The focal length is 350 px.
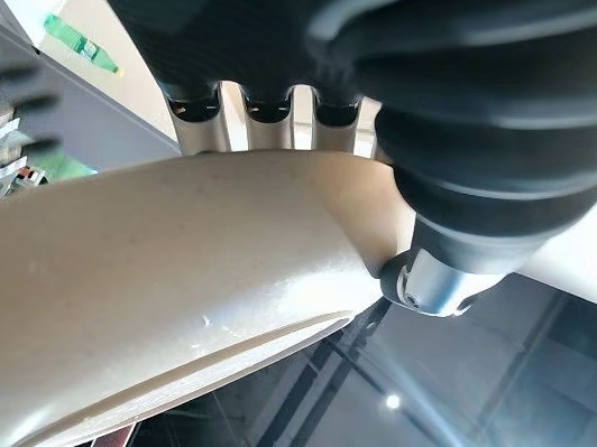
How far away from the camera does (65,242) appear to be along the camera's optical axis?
7.4 centimetres

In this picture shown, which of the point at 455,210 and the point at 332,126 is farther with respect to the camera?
the point at 332,126

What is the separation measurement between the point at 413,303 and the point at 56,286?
0.09 m

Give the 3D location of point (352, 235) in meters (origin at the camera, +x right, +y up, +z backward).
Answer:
(0.015, -0.004, -0.099)

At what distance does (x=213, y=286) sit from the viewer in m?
0.08

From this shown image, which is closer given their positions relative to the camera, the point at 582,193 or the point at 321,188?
the point at 582,193

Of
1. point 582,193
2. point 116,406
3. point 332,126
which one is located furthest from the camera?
point 332,126

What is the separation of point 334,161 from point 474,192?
0.04 metres

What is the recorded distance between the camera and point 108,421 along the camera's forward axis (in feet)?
0.51

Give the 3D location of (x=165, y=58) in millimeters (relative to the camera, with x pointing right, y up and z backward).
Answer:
(-30, 37, -86)

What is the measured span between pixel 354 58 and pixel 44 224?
70 millimetres

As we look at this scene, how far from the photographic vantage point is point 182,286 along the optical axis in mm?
79

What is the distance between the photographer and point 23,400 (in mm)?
71

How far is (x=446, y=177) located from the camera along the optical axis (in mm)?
62

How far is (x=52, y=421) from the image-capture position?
8.0 cm

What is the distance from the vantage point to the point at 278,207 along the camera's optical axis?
88 mm

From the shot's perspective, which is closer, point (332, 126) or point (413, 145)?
point (413, 145)

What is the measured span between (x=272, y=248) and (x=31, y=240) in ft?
0.16

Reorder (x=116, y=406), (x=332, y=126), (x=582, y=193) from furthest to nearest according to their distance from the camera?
(x=332, y=126), (x=116, y=406), (x=582, y=193)

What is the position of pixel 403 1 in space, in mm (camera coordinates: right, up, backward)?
(15, 32, -55)

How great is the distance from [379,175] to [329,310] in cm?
4.4

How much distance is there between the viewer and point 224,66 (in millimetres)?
88

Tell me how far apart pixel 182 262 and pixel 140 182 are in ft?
0.07
